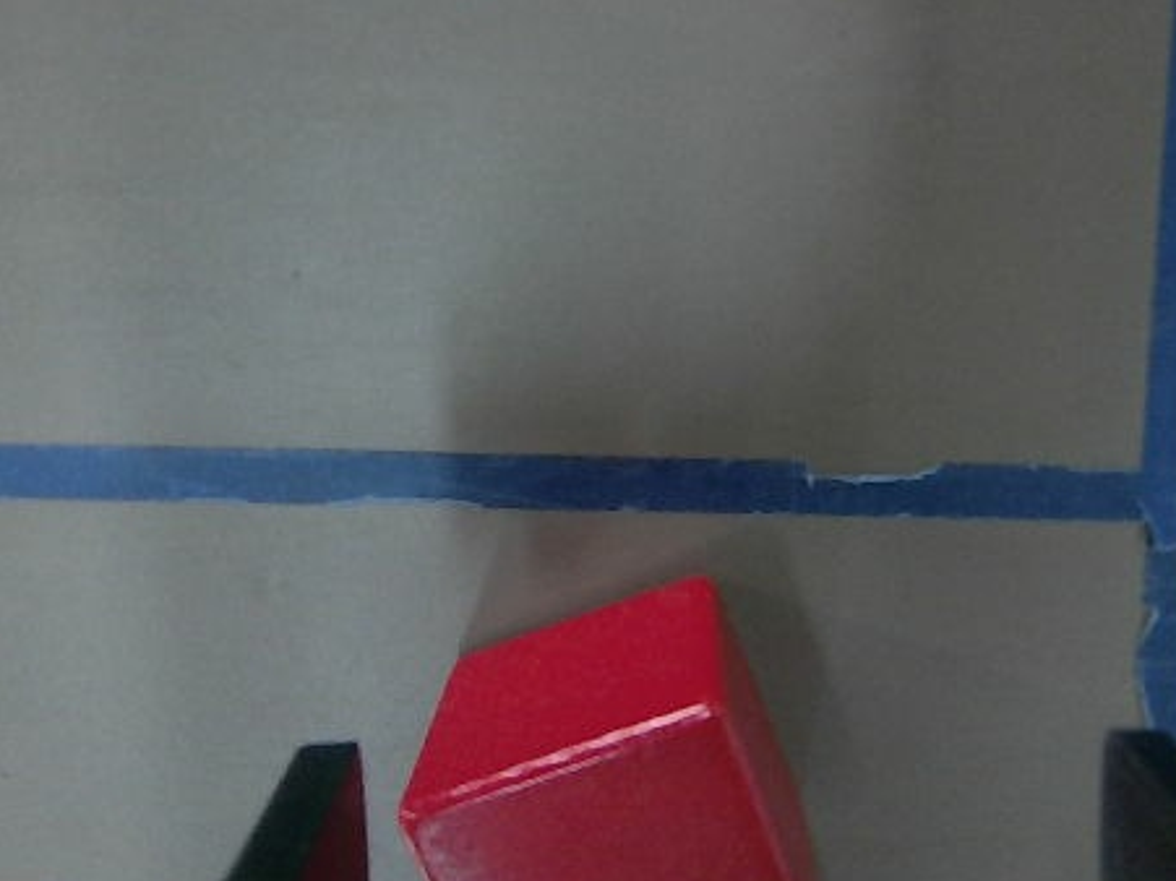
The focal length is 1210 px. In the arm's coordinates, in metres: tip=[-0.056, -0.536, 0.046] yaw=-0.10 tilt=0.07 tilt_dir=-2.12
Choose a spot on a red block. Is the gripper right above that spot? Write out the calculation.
Red block: pixel (603, 796)
Spot straight below the gripper: (720, 727)
Offset right in the picture ≈ -0.016 m
Offset up in the picture ≈ -0.010 m
Picture right, in the arm's axes = (cos(yaw), sin(yaw)) = (cos(-0.10), sin(-0.10)) = (0.995, -0.100)
Picture up, in the arm's axes = (-sin(yaw), cos(yaw)) = (0.100, 0.995)
Move = offset right × picture right + offset up × picture up = -0.016 × (0.995, -0.100) + (-0.010) × (0.100, 0.995) = (-0.017, -0.008) m
New position = tip + move = (-0.056, -0.536) + (-0.017, -0.008) = (-0.073, -0.544) m
Distance to move = √((-0.017)² + (-0.008)²) = 0.019 m
Lined up (within 0.02 m)? 0.019 < 0.02, so yes
